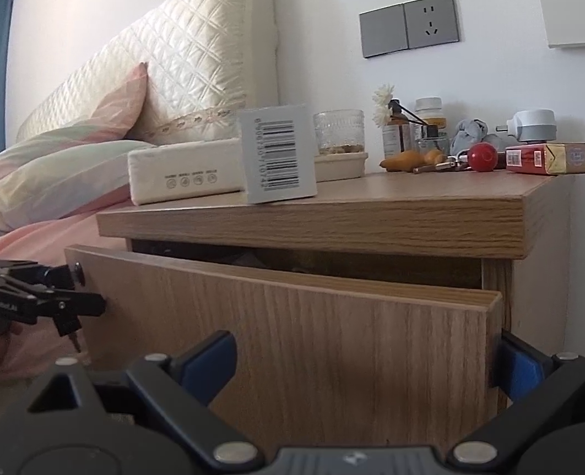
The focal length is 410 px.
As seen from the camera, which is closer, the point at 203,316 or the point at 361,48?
the point at 203,316

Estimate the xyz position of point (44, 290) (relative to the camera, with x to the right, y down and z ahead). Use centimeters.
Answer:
(-19.0, 3.9, 26.8)

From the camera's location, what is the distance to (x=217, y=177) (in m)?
0.421

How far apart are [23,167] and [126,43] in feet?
1.818

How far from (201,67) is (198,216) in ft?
1.825

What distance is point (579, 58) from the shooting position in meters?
0.431

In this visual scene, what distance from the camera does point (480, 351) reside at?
4.08 inches

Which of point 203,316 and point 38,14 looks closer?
point 203,316

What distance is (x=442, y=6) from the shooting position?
544 mm

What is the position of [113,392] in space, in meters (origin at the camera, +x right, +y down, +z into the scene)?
(-0.042, 0.035, 0.083)

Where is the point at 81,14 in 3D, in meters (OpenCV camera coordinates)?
(-0.907, -0.895, 1.335)

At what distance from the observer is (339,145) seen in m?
0.578

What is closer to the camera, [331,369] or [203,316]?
[331,369]

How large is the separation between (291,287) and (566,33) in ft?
1.801

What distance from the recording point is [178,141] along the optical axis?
0.770 meters

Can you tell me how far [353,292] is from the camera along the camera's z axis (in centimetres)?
12.9

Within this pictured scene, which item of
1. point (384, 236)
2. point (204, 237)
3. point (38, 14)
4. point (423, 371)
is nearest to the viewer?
point (423, 371)

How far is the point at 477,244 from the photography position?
14.8cm

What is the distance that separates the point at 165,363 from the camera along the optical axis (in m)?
0.096

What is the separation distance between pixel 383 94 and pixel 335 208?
1.336 ft

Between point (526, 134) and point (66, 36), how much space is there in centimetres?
182.9

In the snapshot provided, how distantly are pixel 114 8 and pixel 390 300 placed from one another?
1.446 metres

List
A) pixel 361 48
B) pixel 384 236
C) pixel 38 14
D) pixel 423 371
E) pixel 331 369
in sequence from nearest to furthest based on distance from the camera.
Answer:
pixel 423 371 → pixel 331 369 → pixel 384 236 → pixel 361 48 → pixel 38 14
